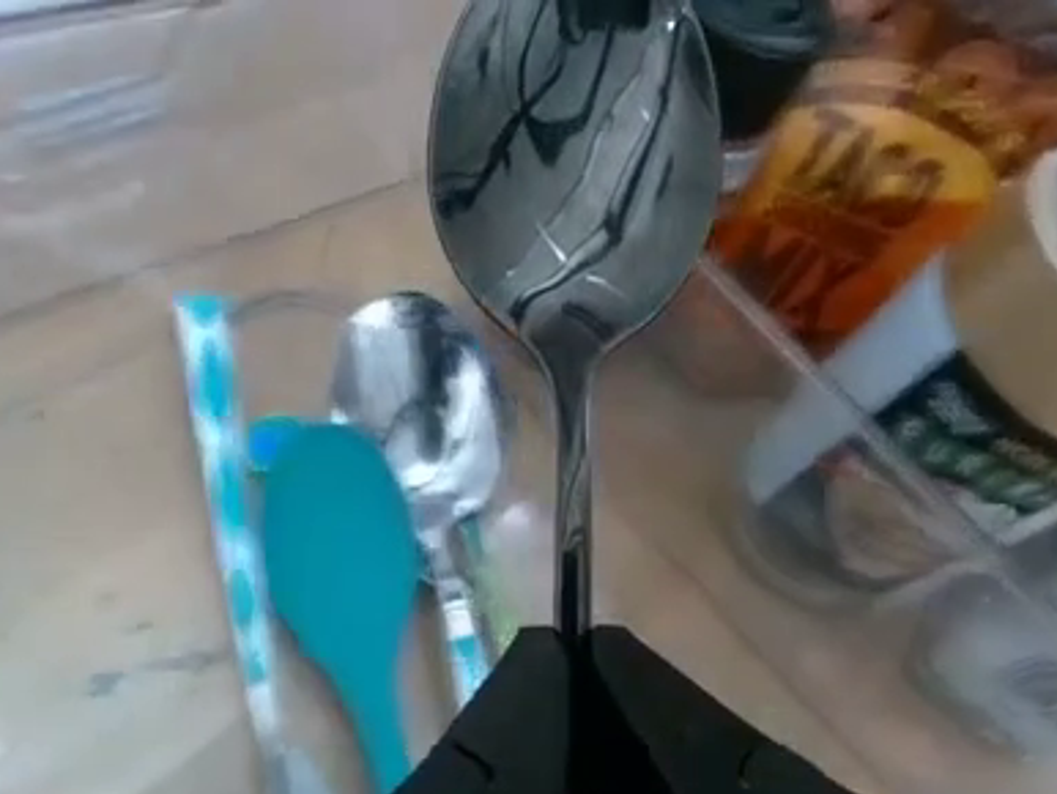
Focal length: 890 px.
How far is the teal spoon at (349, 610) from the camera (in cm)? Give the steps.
Actual size ≈ 3.1 cm
Edge pixels: (275, 610), (412, 610)
Size in the image = 412 - 275 = 137 px
Distance from the camera = focal length * actual size / size in the image = 890 * 3.1 / 137 = 20.1 cm
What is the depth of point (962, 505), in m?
0.192
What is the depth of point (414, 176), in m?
0.279
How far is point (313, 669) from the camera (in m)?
0.198
